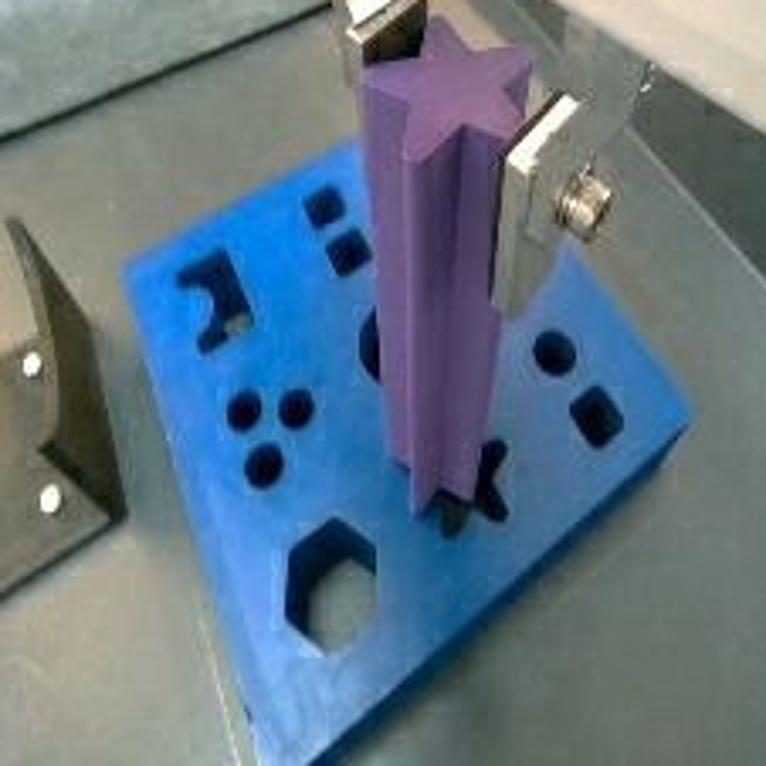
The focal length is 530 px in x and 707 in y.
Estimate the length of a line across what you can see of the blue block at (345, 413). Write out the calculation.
True size ≈ 23.5 cm
Edges: (199, 225), (494, 605)
Apparent size = √((494 - 199)² + (605 - 225)²) = 481 px
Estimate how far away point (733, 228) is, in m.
0.373
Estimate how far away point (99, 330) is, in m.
0.349
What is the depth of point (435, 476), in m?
0.209
